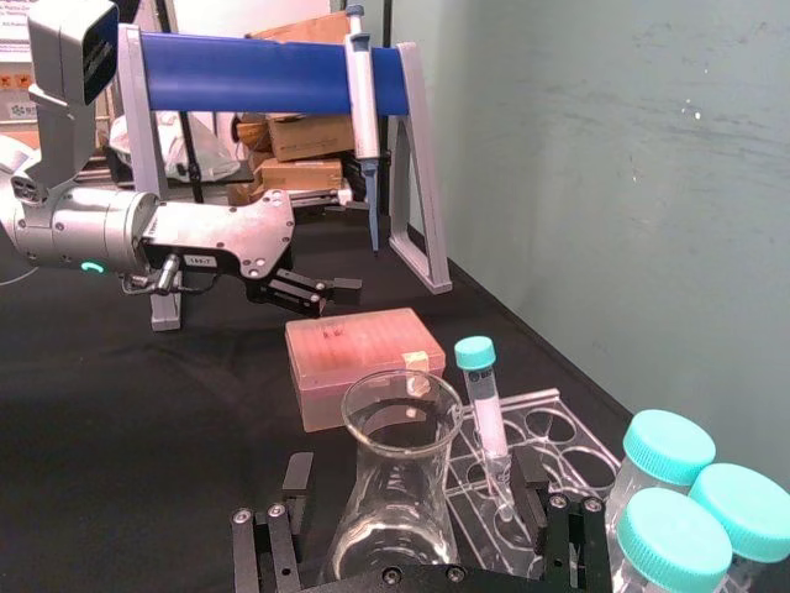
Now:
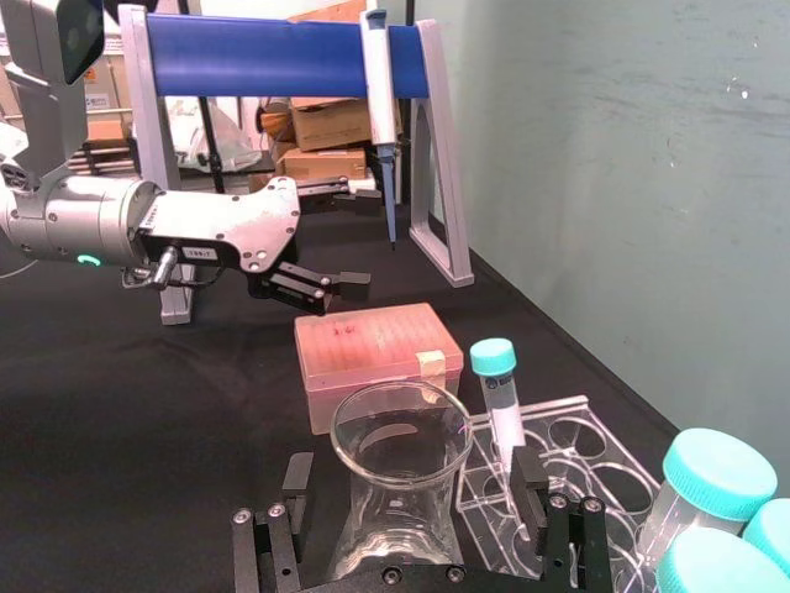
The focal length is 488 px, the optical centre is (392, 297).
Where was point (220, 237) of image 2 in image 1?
[220, 246]
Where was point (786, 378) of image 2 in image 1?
[740, 377]
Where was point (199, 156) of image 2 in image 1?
[178, 165]
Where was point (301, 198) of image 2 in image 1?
[295, 209]
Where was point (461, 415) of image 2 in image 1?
[451, 401]
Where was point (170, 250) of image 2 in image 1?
[173, 257]
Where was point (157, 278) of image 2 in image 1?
[161, 284]
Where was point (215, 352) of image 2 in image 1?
[206, 357]
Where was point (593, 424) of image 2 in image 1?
[564, 414]
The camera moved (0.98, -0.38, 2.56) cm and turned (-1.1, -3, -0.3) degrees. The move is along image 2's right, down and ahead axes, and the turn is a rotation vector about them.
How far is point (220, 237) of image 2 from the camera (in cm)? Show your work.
Same point in image 1: (220, 246)
Lens distortion: small
Without the rotation = (220, 246) rotated by (1.1, 3, 0.3) degrees = (248, 237)
Parallax in x = 248 − 220 = 28 px
Pixels from centre = 248 − 392 = -144 px
Depth = (focal length × move right − pixels from centre × move ahead) / parallax = (488 × 0.98 − (-144) × 2.56) / 28 = (478.24 − (-368.64)) / 28 = 846.88 / 28 = 30.2 cm
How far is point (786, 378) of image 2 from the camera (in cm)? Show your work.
Same point in image 1: (740, 377)
Lens distortion: small
Without the rotation = (740, 377) rotated by (1.1, 3, 0.3) degrees = (778, 372)
Parallax in x = 778 − 786 = -8 px, too small to triangulate
Estimated depth ≈ 64.3 cm
